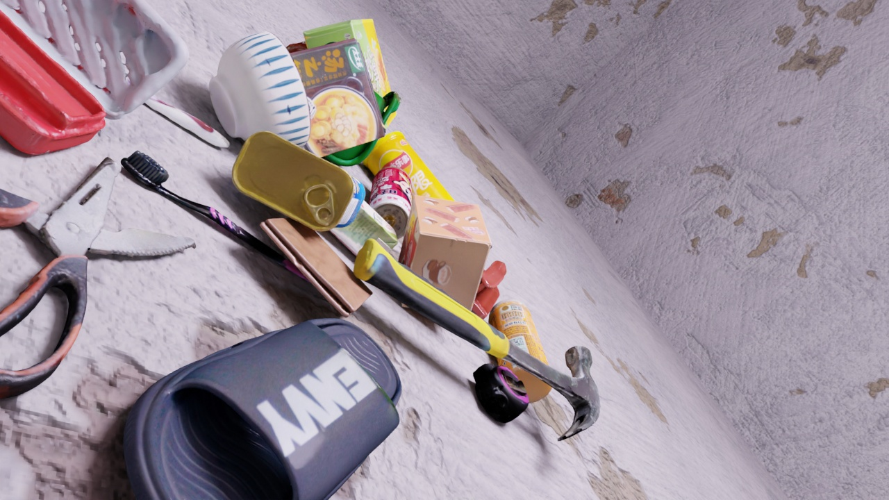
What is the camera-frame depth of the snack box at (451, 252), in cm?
69.8
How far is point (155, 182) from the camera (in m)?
0.498
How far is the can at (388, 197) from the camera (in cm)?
79.9
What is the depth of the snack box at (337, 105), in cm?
71.1
